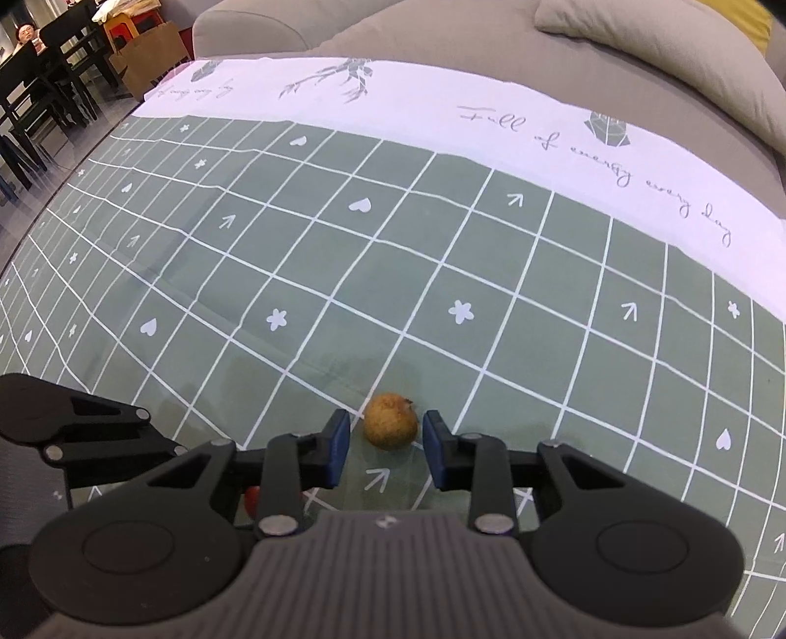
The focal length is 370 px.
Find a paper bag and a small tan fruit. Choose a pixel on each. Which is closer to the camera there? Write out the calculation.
Paper bag: pixel (143, 63), depth ~ 105.4 cm
Small tan fruit: pixel (388, 420), depth ~ 15.8 cm
Compare the depths: 15.8 < 105.4
Answer: small tan fruit
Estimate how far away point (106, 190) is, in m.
0.31
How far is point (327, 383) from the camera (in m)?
0.19
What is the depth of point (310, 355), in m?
0.20
